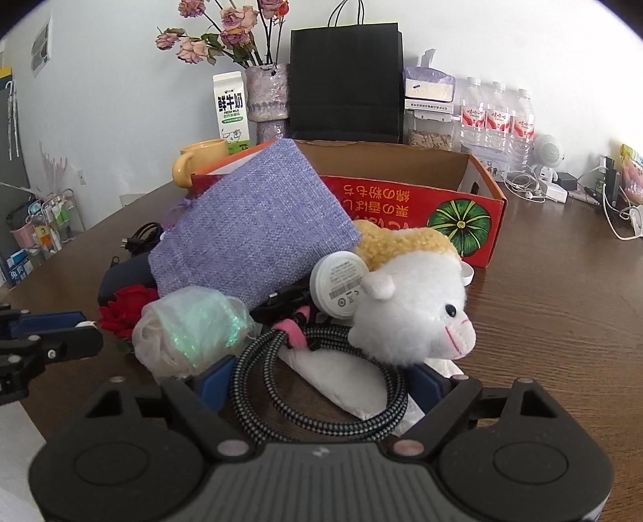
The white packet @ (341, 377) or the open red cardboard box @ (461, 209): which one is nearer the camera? The white packet
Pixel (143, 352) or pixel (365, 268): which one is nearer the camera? Pixel (143, 352)
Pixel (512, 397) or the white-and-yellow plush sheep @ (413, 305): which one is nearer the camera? Pixel (512, 397)
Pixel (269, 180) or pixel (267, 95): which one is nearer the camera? Pixel (269, 180)
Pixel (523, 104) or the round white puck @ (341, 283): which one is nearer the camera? The round white puck @ (341, 283)
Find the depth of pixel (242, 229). Around 190 mm
